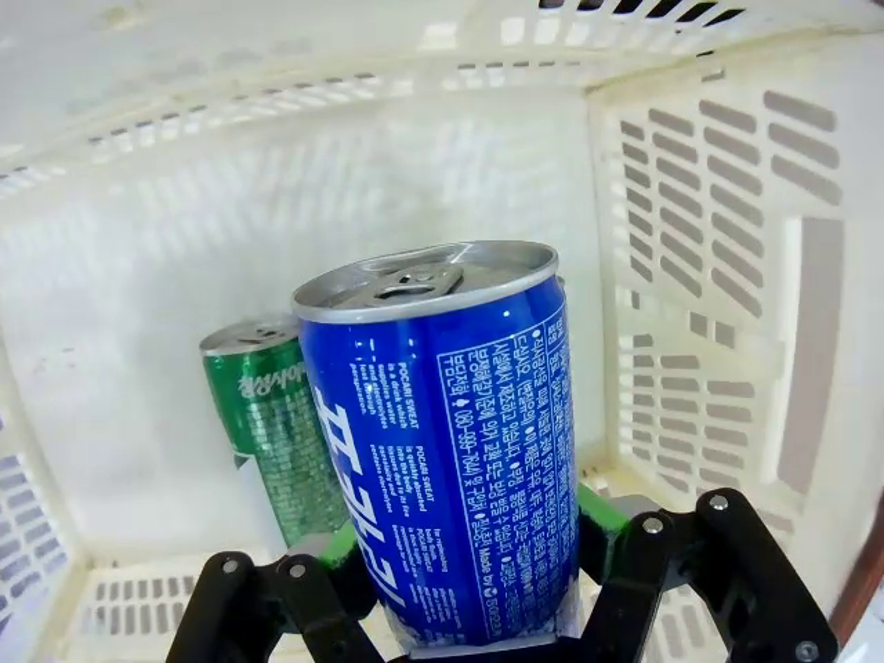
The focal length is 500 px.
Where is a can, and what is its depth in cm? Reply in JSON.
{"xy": [437, 346], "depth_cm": 8.1}
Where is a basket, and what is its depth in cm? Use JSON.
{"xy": [203, 155], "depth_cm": 21.6}
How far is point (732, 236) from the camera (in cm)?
17.1
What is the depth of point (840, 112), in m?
0.10
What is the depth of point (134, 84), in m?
0.10
